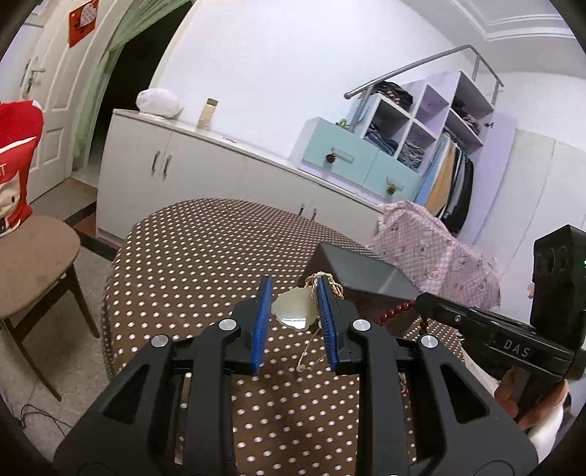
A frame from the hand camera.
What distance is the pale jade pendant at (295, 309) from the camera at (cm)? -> 11.9 centimeters
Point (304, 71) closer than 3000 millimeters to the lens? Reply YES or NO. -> YES
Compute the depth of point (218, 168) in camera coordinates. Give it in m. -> 0.964 meters
